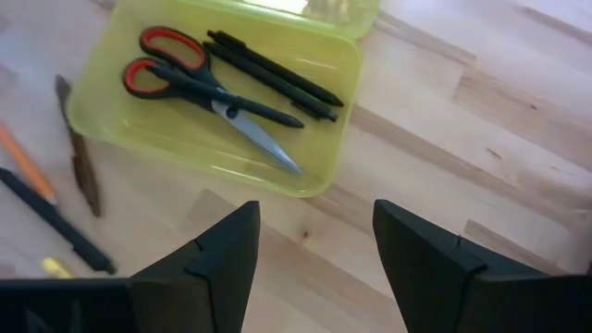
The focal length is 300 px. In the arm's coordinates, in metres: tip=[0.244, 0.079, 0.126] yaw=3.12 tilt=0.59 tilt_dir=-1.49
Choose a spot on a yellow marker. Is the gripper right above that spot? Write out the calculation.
Yellow marker: pixel (54, 268)
Where the gripper would land: (320, 227)
Error right in the picture ≈ -0.214 m
Error up in the picture ≈ -0.033 m
Picture right, in the arm's axes = (cos(yaw), sin(yaw)) = (cos(3.12), sin(3.12)) = (-1.000, 0.022)
Picture up, in the arm's axes = (-sin(yaw), cos(yaw)) = (-0.022, -1.000)
Move = error right × picture right + error up × picture up = -0.214 × (-1.000, 0.022) + (-0.033) × (-0.022, -1.000) = (0.215, 0.028) m
Target = tip + move = (0.244, 0.079) + (0.215, 0.028) = (0.459, 0.107) m
Length of the move = √(0.215² + 0.028²) = 0.217 m
Lined up (within 0.02 m)? 0.217 ≥ 0.02, so no
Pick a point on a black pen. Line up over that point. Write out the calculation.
Black pen: pixel (87, 251)
Where the gripper would land: (320, 227)
Error right in the picture ≈ -0.189 m
Error up in the picture ≈ -0.019 m
Picture right, in the arm's axes = (cos(yaw), sin(yaw)) = (cos(3.12), sin(3.12)) = (-1.000, 0.022)
Picture up, in the arm's axes = (-sin(yaw), cos(yaw)) = (-0.022, -1.000)
Move = error right × picture right + error up × picture up = -0.189 × (-1.000, 0.022) + (-0.019) × (-0.022, -1.000) = (0.189, 0.015) m
Target = tip + move = (0.244, 0.079) + (0.189, 0.015) = (0.433, 0.094) m
Length of the move = √(0.189² + 0.015²) = 0.190 m
Lined up to begin with (within 0.02 m)? 0.190 ≥ 0.02, so no
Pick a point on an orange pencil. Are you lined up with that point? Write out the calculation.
Orange pencil: pixel (38, 180)
Where the gripper would land: (320, 227)
Error right in the picture ≈ -0.247 m
Error up in the picture ≈ 0.040 m
Picture right, in the arm's axes = (cos(yaw), sin(yaw)) = (cos(3.12), sin(3.12)) = (-1.000, 0.022)
Picture up, in the arm's axes = (-sin(yaw), cos(yaw)) = (-0.022, -1.000)
Move = error right × picture right + error up × picture up = -0.247 × (-1.000, 0.022) + 0.040 × (-0.022, -1.000) = (0.246, -0.045) m
Target = tip + move = (0.244, 0.079) + (0.246, -0.045) = (0.490, 0.034) m
Length of the move = √(0.246² + (-0.045)²) = 0.250 m
Lined up (within 0.02 m)? 0.250 ≥ 0.02, so no
